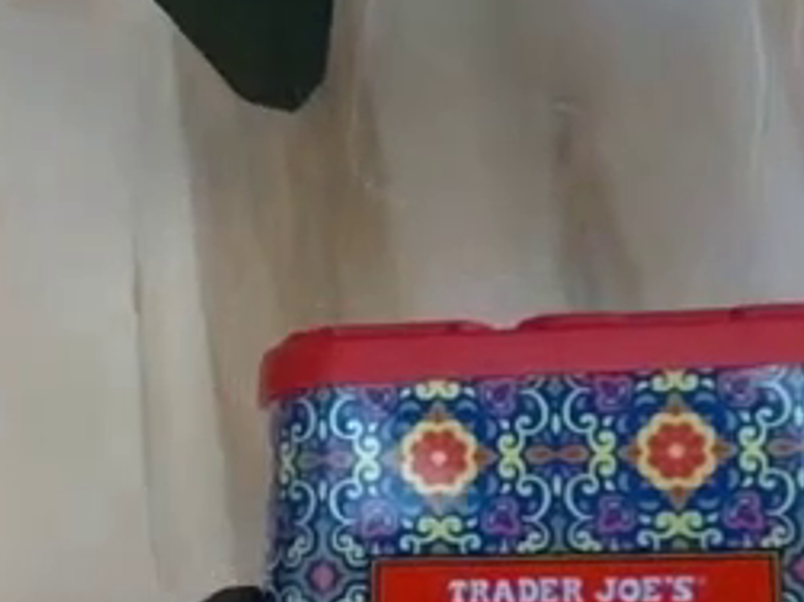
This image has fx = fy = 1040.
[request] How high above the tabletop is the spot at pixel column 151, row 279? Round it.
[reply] The spot at pixel column 151, row 279 is 0.00m above the tabletop.
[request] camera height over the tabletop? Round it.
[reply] The lens's height over the tabletop is 0.14m.
